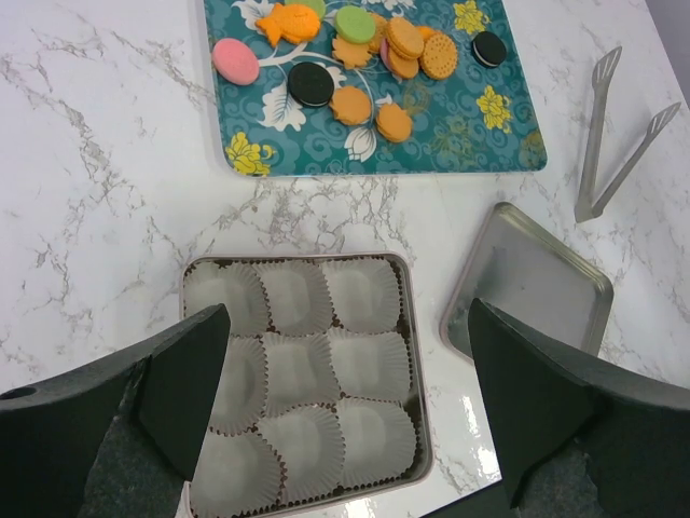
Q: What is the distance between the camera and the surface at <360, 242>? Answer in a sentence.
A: The surface at <360, 242> appears at a camera distance of 409 millimeters.
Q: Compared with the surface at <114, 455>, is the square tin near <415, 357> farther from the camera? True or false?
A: True
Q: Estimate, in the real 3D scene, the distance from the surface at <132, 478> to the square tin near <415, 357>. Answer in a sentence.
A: The segment joining the surface at <132, 478> and the square tin near <415, 357> has a length of 294 millimeters.
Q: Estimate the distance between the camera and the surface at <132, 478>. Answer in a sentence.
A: The depth of the surface at <132, 478> is 85 millimeters.
